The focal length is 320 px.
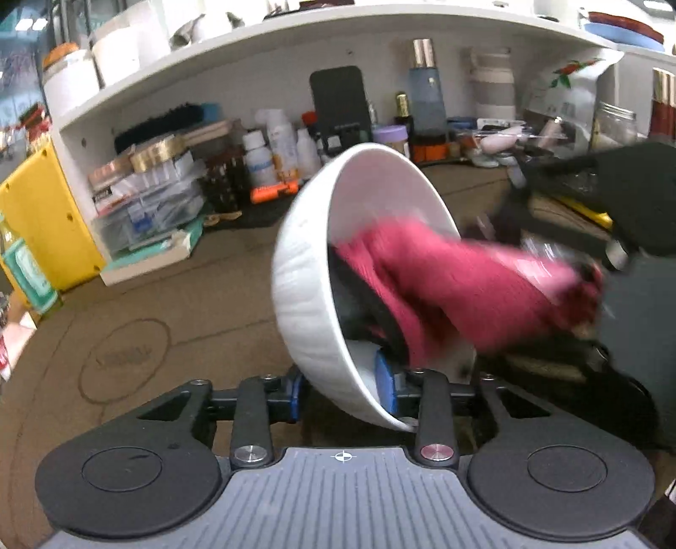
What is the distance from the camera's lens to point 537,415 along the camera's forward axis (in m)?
0.071

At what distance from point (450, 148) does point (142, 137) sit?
0.481 m

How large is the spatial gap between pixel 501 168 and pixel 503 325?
0.362 metres

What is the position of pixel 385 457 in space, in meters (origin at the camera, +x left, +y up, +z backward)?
(-0.009, -0.038, -0.062)

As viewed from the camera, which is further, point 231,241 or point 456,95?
point 456,95

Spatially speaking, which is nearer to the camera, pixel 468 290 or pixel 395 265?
pixel 468 290

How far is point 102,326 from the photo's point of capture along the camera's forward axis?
0.254m

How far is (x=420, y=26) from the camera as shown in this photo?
0.354 meters

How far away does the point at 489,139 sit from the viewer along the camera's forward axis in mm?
367

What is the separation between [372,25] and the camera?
32.2 centimetres

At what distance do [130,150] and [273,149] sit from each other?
0.728 ft

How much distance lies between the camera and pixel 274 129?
1.311 ft

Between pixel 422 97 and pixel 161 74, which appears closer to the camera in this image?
pixel 161 74

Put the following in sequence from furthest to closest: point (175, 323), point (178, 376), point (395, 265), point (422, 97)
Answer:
point (422, 97)
point (175, 323)
point (178, 376)
point (395, 265)

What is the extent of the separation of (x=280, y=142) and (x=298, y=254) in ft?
1.240

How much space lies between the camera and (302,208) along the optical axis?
10.0cm

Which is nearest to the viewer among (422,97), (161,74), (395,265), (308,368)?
(308,368)

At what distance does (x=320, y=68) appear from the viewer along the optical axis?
41.6cm

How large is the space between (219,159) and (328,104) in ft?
0.580

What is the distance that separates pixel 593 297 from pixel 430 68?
1.545ft

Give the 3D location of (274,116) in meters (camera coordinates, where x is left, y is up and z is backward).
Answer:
(0.098, 0.238, -0.391)

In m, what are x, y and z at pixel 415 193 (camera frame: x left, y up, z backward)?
(-0.038, 0.049, -0.159)

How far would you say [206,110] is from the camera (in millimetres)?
399
